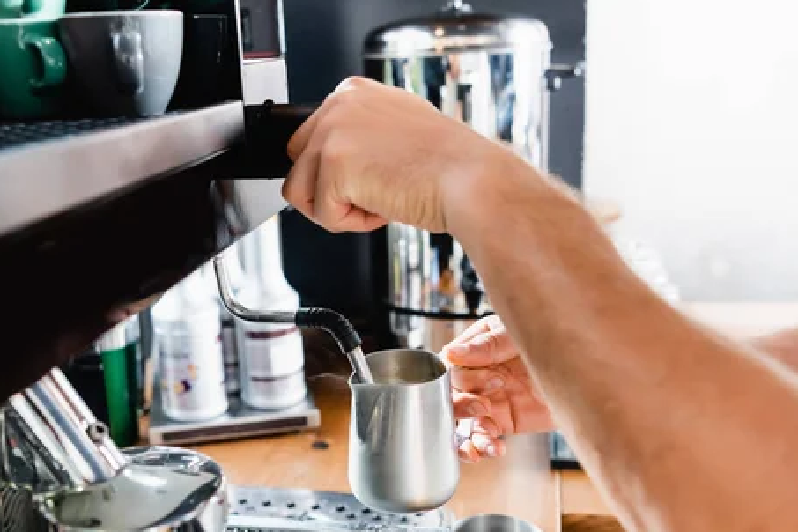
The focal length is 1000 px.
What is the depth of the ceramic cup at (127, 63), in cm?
47.2
